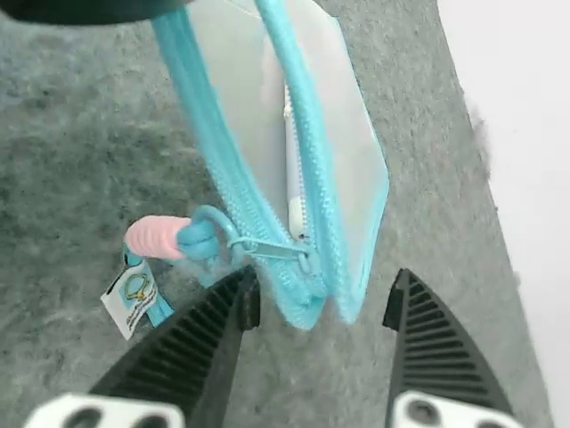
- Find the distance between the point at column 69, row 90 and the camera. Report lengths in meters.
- 0.194 m.
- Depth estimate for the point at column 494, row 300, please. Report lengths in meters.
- Its depth is about 0.391 m.
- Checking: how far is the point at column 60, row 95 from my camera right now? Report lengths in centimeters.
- The point at column 60, row 95 sits about 19.1 cm away.
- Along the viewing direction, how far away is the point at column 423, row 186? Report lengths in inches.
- Its depth is about 14.0 in.
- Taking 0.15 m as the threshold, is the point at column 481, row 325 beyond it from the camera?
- yes
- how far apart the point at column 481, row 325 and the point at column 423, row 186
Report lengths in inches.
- Roughly 5.5 in in a straight line.
